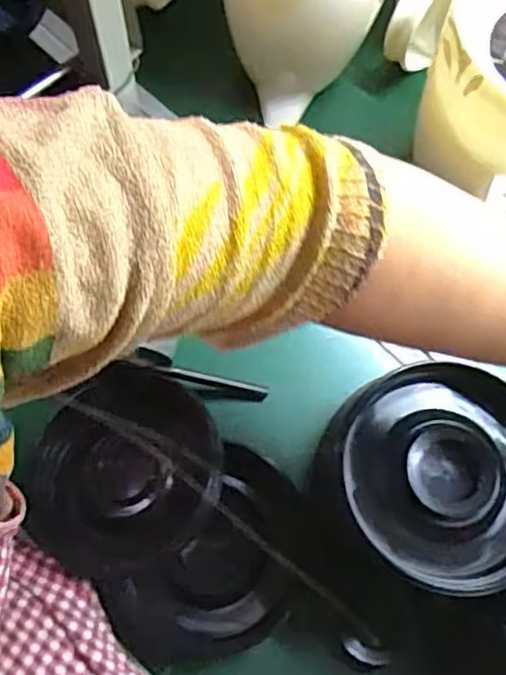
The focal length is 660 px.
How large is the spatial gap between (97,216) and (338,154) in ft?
0.427

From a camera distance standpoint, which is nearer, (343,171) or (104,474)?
(343,171)

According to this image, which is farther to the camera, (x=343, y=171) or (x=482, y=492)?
(x=482, y=492)

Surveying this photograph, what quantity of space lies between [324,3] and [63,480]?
44.3 centimetres

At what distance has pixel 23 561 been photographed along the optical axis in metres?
0.496

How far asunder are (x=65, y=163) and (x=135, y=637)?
1.332ft

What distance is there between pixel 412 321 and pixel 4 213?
225mm

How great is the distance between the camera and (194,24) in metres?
0.722

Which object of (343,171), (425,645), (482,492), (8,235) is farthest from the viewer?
(425,645)

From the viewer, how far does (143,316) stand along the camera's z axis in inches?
10.06

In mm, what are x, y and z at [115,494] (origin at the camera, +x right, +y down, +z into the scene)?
(-108, 120, 515)

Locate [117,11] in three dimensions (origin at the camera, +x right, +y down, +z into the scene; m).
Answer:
(-0.120, -0.287, 0.558)

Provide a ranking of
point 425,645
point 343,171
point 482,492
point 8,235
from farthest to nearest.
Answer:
point 425,645
point 482,492
point 343,171
point 8,235

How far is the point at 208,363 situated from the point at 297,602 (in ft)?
0.654

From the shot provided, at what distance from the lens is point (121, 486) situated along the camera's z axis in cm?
51.6

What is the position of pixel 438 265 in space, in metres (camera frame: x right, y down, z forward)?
(0.089, -0.036, 0.320)

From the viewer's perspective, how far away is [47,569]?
0.494m

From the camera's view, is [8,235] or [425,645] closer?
[8,235]

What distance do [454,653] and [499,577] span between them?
0.332 ft

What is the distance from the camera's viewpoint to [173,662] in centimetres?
51.4

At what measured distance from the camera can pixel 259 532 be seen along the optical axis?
1.737ft

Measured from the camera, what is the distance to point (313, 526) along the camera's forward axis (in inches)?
21.08

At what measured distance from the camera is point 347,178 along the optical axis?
1.000 ft
